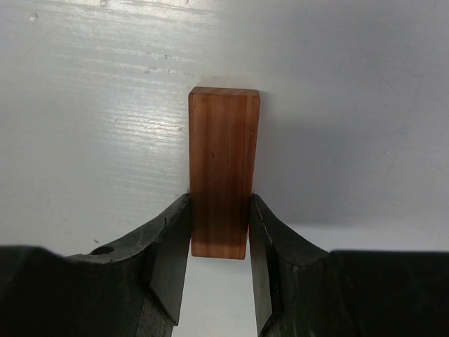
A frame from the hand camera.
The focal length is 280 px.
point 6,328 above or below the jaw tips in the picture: below
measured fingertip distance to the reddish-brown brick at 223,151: 3.7 cm
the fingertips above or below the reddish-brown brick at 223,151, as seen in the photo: below
